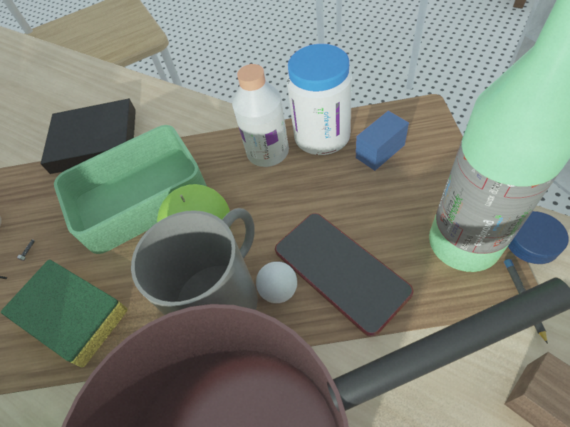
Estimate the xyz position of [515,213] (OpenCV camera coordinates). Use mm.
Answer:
(191, 0, 339)

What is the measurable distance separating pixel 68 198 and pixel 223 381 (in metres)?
0.311

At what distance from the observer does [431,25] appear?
6.502ft

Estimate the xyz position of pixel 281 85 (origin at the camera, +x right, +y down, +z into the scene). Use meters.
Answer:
(-0.018, -0.584, 1.866)

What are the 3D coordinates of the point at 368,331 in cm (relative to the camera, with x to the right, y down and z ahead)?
(8.1, 11.6, 40.1)

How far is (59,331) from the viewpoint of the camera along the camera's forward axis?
1.364 feet

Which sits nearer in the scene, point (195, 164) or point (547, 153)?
point (547, 153)

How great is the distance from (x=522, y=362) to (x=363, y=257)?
0.175 m

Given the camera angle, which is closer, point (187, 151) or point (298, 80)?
point (298, 80)

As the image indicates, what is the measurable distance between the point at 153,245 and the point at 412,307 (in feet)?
0.867

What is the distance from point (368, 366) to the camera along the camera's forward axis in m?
0.281

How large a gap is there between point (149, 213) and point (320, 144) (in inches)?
8.93

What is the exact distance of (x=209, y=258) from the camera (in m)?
0.450

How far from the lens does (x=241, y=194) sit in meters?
0.523

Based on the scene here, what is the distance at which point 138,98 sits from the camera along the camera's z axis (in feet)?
2.147

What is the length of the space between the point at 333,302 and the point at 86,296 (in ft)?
0.856

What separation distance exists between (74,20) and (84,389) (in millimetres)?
1586

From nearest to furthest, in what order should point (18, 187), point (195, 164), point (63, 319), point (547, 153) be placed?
point (547, 153) < point (63, 319) < point (195, 164) < point (18, 187)

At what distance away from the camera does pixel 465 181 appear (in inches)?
13.34

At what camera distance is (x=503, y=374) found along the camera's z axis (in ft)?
1.232

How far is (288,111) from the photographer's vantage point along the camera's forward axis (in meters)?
1.768

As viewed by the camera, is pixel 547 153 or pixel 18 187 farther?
pixel 18 187

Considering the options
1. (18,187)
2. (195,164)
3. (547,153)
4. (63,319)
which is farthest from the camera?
(18,187)
